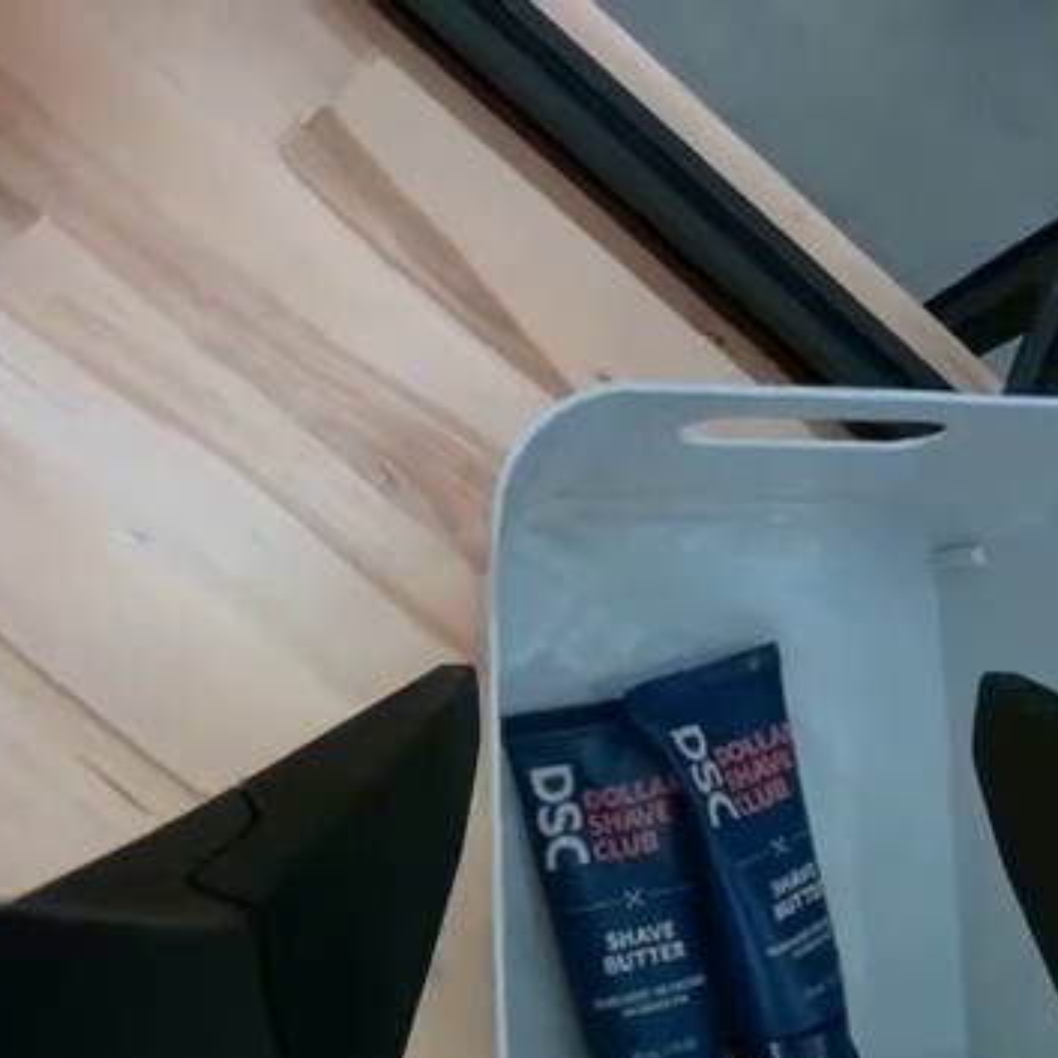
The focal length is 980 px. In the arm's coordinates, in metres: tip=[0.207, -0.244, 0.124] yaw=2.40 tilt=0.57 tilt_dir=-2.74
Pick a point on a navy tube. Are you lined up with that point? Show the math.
Navy tube: pixel (597, 792)
Where the gripper would land: (538, 705)
Gap right in the image ≈ 0.013 m
Gap up in the image ≈ -0.020 m
Image right, in the arm's axes = (cos(yaw), sin(yaw)) = (cos(2.40), sin(2.40)) = (-0.737, 0.675)
Image up, in the arm's axes = (-sin(yaw), cos(yaw)) = (-0.675, -0.737)
Move = gap right × image right + gap up × image up = 0.013 × (-0.737, 0.675) + (-0.020) × (-0.675, -0.737) = (0.004, 0.024) m
New position = tip + move = (0.207, -0.244) + (0.004, 0.024) = (0.211, -0.220) m
Length of the move = √(0.004² + 0.024²) = 0.024 m
Lined up (within 0.02 m)? 0.024 ≥ 0.02, so no
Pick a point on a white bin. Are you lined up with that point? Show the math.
White bin: pixel (945, 555)
Where the gripper would land: (538, 705)
Gap right in the image ≈ 0.108 m
Gap up in the image ≈ 0.039 m
Image right, in the arm's axes = (cos(yaw), sin(yaw)) = (cos(2.40), sin(2.40)) = (-0.737, 0.675)
Image up, in the arm's axes = (-sin(yaw), cos(yaw)) = (-0.675, -0.737)
Move = gap right × image right + gap up × image up = 0.108 × (-0.737, 0.675) + 0.039 × (-0.675, -0.737) = (-0.106, 0.044) m
New position = tip + move = (0.207, -0.244) + (-0.106, 0.044) = (0.101, -0.200) m
Length of the move = √((-0.106)² + 0.044²) = 0.115 m
Lined up (within 0.02 m)? 0.115 ≥ 0.02, so no
